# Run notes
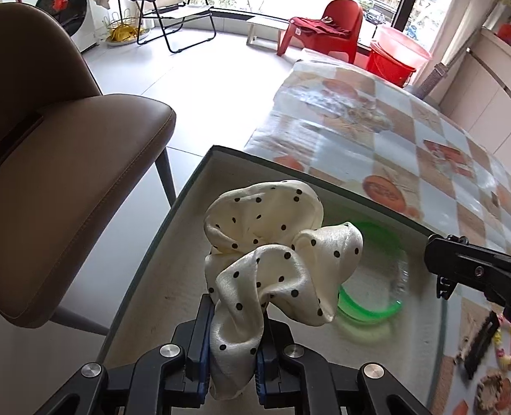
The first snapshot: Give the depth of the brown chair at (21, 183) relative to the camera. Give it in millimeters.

315 mm.

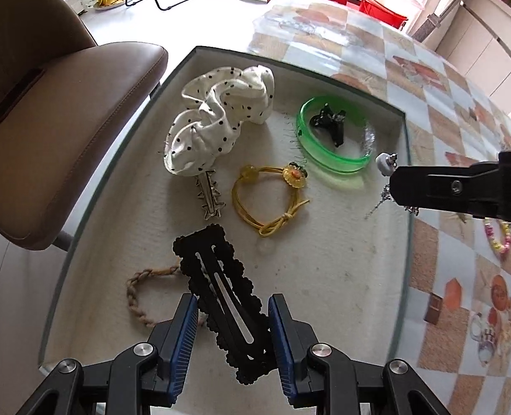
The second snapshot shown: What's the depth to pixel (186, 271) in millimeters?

120 mm.

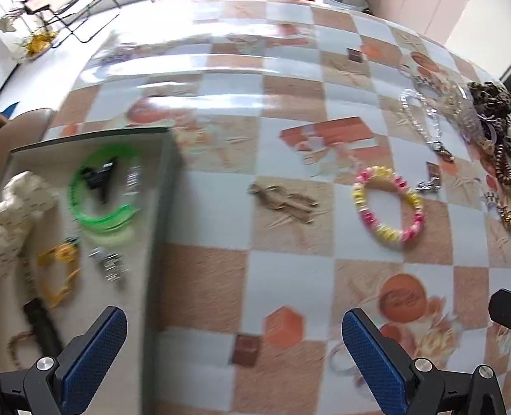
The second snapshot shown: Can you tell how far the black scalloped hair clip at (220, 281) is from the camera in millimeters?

122 mm.

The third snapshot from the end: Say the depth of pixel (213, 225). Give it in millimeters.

111 mm.

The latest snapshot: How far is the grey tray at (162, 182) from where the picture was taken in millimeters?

176 mm.

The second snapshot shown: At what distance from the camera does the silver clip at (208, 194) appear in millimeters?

177 mm.

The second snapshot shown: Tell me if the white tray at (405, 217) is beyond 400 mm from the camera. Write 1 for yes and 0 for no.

0

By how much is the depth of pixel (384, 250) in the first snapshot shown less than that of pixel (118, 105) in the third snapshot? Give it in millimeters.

52 mm.

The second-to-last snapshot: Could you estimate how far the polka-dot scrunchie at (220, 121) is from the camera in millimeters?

143 mm.

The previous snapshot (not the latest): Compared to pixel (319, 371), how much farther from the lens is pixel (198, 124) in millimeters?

83 mm.

